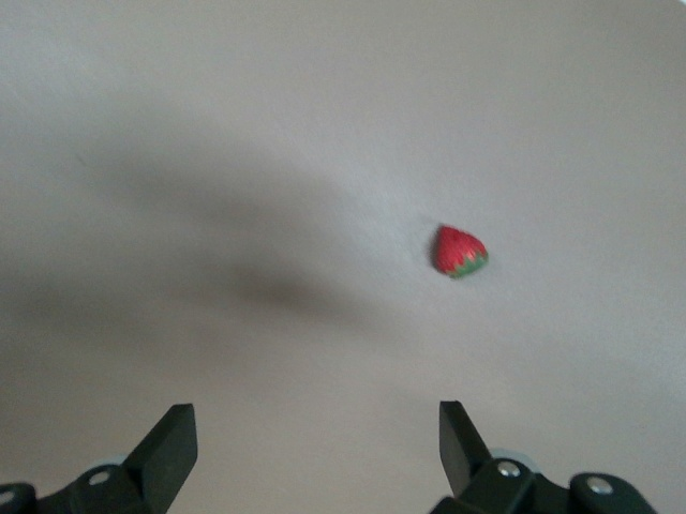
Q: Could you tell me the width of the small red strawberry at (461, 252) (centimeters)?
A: 3.2 cm
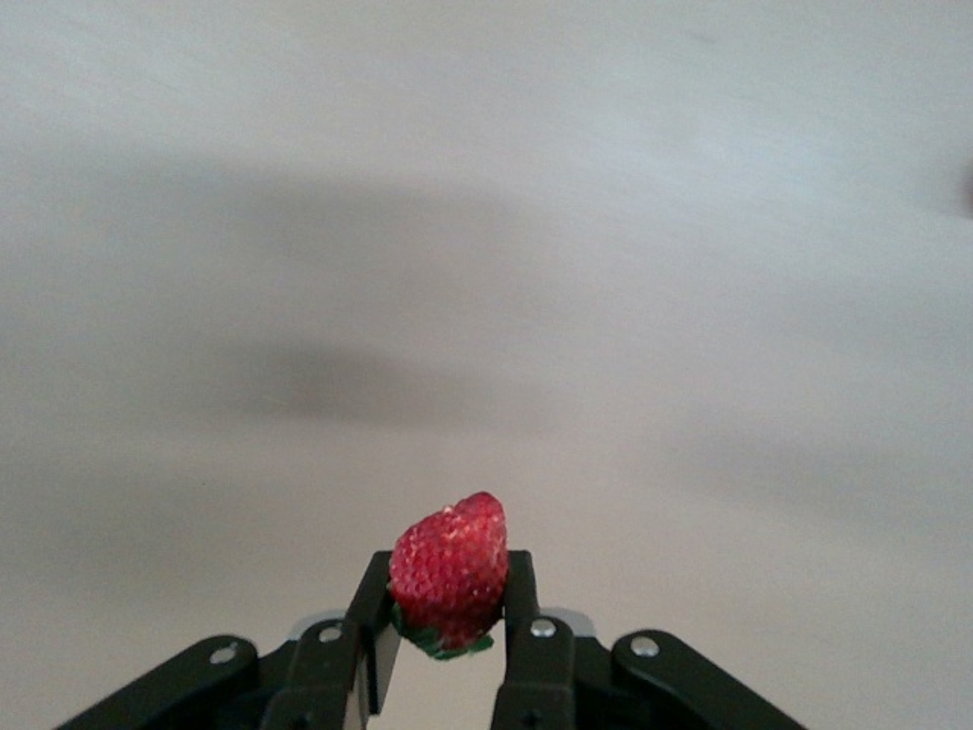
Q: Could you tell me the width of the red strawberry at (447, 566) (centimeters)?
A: 2.7 cm
